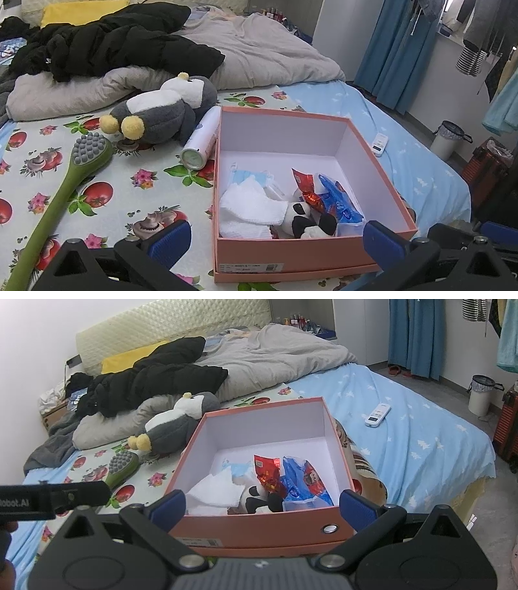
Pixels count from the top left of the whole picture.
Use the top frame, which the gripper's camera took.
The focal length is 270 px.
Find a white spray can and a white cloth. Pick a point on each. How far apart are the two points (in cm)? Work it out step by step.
White spray can: at (203, 140), depth ≈ 56.6 cm
White cloth: at (249, 209), depth ≈ 44.4 cm
Offset in the image plane ≈ 17.2 cm
Depth offset = 56.6 − 44.4 = 12.2 cm
Total distance = √(offset in the image plane² + depth offset²) = √(17.2² + 12.2²) = 21.1 cm
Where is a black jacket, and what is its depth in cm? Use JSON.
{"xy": [109, 42], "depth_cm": 64.7}
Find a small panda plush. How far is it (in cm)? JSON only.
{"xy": [307, 220], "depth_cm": 44.4}
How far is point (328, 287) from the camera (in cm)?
40.7
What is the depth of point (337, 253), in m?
0.36
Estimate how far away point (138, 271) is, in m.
0.07
